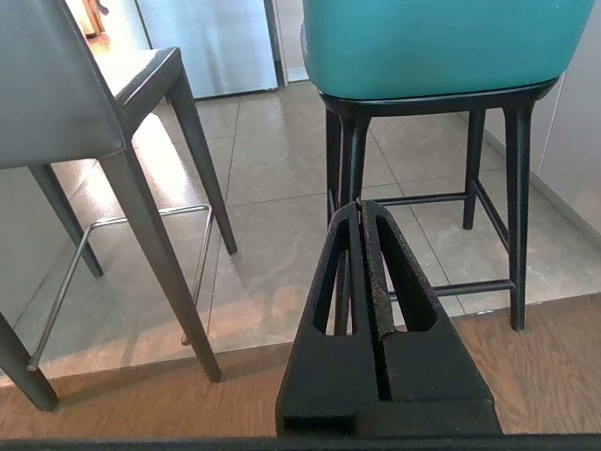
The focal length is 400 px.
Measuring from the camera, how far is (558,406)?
0.69 metres

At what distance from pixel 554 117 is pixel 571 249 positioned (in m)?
0.34

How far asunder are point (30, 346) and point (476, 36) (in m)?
1.12

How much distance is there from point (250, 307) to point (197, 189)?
62.8 centimetres

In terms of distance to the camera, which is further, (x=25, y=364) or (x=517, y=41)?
(x=25, y=364)

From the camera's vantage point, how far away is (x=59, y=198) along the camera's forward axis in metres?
1.00

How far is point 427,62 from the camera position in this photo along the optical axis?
0.49 metres

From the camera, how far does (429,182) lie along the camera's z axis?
1319 millimetres

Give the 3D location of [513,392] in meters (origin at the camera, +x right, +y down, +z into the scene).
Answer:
(0.403, 0.316, 0.719)

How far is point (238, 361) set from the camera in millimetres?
865

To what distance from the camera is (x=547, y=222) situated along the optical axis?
1.07 meters

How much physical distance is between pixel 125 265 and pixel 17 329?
28.7 cm

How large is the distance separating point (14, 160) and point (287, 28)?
1.84 m

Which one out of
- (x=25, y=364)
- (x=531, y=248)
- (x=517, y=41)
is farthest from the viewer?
(x=531, y=248)

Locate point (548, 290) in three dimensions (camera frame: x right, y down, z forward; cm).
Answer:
(58.2, 15.4, 89.0)

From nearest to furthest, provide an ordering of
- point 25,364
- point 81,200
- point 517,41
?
1. point 517,41
2. point 25,364
3. point 81,200

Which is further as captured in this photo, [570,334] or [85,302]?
[85,302]

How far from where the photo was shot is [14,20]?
442 mm

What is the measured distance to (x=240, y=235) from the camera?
121.3cm

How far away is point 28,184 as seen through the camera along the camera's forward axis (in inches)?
45.41

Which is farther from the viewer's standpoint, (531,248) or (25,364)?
(531,248)

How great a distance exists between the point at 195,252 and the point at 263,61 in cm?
131.1

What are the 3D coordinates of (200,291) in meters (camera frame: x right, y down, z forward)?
(-0.256, 0.172, 1.052)
